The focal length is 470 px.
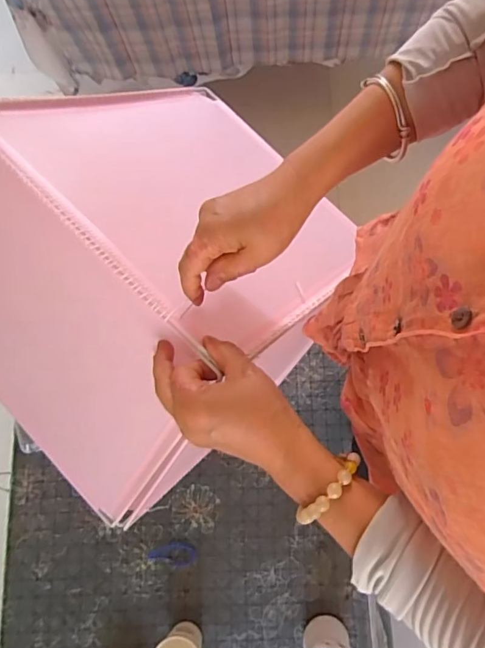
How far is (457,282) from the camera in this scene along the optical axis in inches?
7.77

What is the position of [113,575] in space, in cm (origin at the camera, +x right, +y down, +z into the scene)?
(-21.4, 42.5, 83.3)

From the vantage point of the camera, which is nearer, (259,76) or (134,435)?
(134,435)

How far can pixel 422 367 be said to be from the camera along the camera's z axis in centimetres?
22.5

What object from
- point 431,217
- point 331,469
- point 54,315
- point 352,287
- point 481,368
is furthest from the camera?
point 54,315

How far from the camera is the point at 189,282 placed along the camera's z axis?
1.241 ft

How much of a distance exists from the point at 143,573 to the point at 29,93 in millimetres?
1462

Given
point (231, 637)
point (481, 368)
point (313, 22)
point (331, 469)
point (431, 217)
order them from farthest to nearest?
1. point (313, 22)
2. point (231, 637)
3. point (331, 469)
4. point (431, 217)
5. point (481, 368)

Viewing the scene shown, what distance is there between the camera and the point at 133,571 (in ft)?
2.724

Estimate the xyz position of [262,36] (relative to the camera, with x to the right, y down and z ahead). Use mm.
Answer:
(48, -658, 1066)

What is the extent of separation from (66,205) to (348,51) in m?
0.980

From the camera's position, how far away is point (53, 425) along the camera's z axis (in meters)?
0.611

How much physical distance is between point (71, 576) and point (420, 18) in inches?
52.30

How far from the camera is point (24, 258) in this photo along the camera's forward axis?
1.758 ft

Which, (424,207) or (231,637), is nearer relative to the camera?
(424,207)

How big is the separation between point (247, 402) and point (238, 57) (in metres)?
1.050

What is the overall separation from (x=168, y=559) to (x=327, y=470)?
0.612 meters

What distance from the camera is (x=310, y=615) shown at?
783 mm

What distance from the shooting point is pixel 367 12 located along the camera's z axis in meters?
1.009

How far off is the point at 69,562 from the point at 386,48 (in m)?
1.274

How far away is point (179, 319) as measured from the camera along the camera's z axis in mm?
389

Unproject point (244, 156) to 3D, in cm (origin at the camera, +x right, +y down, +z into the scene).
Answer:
(0.5, -22.9, 63.9)
